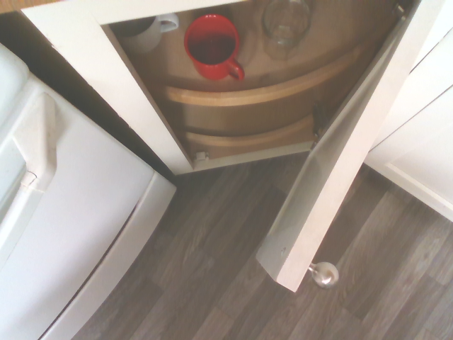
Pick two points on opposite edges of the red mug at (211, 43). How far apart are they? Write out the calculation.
Physical size ≈ 10.8 cm
Edge pixels: (207, 14), (217, 79)
Apparent size = √((217 − 207)² + (79 − 14)²) = 66 px
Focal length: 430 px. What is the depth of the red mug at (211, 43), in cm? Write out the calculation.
Depth = focal length × physical size ÷ apparent size = 430 × 10.8 ÷ 66 = 70.4 cm
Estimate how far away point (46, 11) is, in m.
0.36
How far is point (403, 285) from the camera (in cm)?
111.5
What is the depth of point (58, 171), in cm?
53.9
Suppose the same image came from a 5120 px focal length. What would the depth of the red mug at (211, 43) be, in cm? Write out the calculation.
Depth = focal length × physical size ÷ apparent size = 5120 × 10.8 ÷ 66 = 837.8 cm
